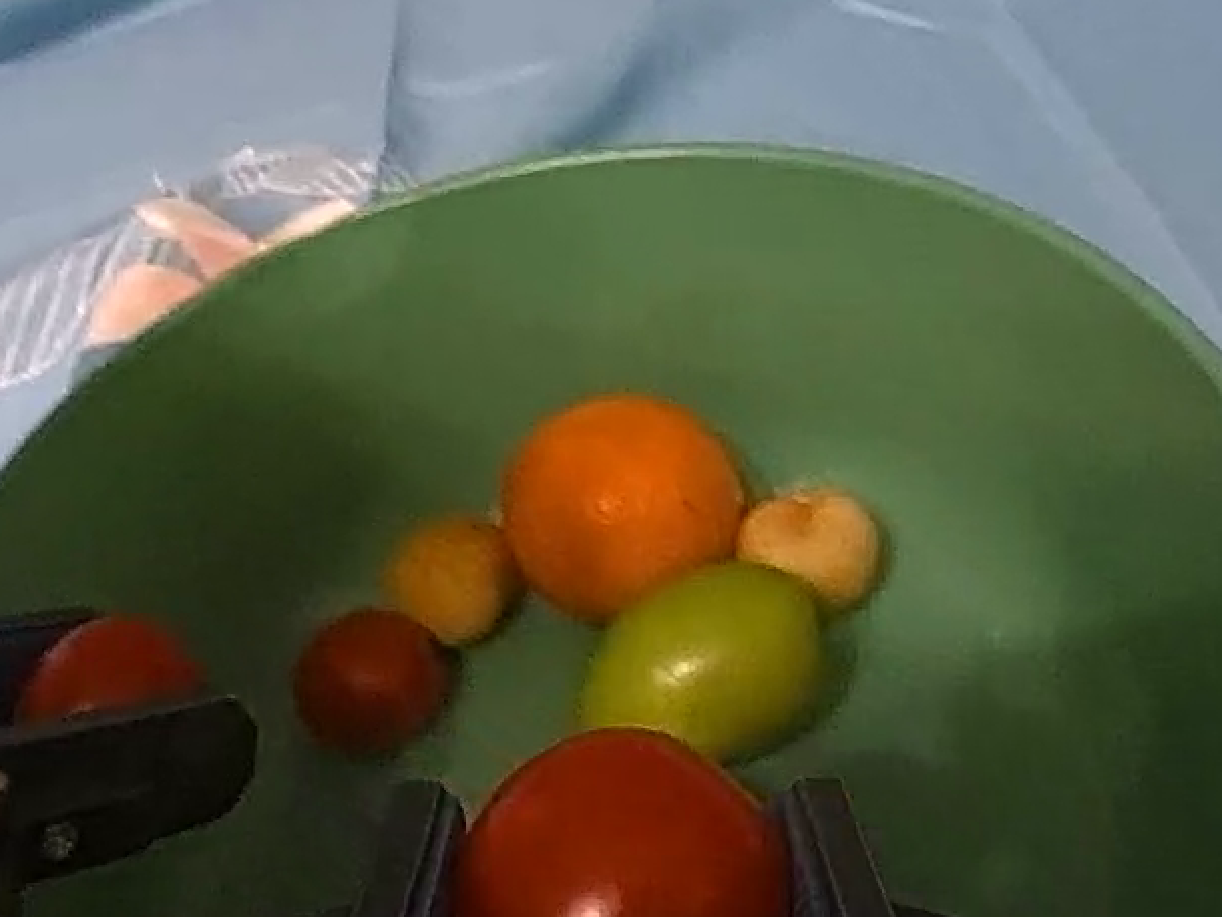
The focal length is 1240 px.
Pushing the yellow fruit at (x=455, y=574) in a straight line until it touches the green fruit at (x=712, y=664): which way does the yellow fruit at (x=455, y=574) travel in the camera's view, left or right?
Right
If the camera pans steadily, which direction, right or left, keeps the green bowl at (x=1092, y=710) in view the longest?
Right
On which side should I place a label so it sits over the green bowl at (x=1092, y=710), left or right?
Right
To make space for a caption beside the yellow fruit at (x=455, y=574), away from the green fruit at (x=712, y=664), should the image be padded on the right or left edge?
Left
